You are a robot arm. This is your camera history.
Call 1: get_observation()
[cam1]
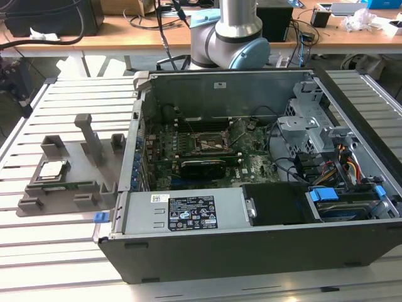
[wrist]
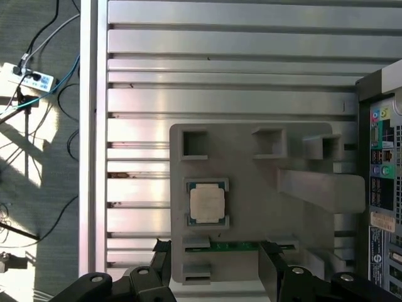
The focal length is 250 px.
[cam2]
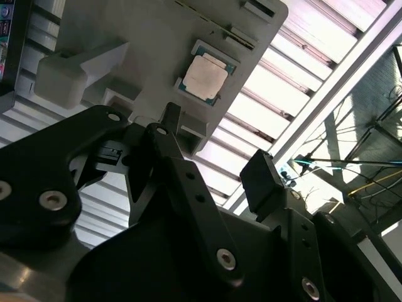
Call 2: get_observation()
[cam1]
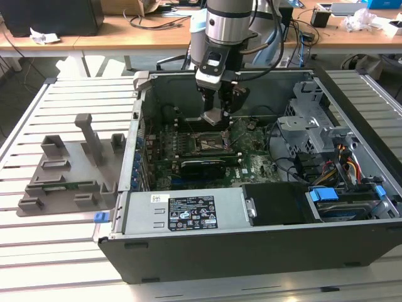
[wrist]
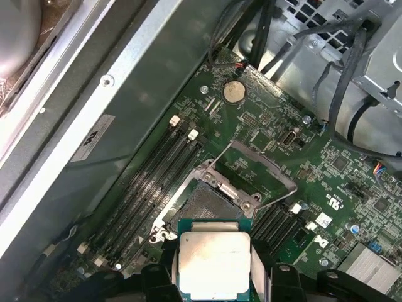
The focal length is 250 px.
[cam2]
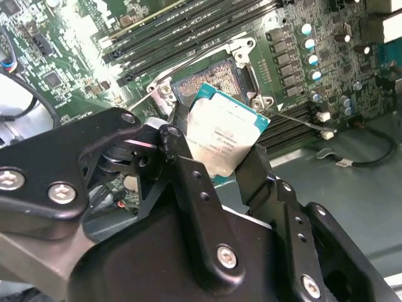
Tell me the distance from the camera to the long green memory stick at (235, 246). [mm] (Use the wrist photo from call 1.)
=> 315
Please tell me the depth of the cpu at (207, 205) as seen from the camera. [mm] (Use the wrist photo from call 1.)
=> 311
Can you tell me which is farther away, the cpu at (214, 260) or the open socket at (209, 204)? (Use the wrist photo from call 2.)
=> open socket
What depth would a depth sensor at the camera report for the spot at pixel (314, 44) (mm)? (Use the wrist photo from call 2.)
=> 243
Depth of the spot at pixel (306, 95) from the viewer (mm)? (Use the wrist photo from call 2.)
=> 249
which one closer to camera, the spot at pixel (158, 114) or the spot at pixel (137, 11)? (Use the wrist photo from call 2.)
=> spot at pixel (137, 11)
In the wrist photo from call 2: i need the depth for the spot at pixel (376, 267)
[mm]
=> 236
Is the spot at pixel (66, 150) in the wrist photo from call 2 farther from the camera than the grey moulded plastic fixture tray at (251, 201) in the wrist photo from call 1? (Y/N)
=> N
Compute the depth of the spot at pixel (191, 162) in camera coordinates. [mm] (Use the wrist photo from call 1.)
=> 325
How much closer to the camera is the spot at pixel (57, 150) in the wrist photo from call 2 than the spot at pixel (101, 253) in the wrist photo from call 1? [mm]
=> 236
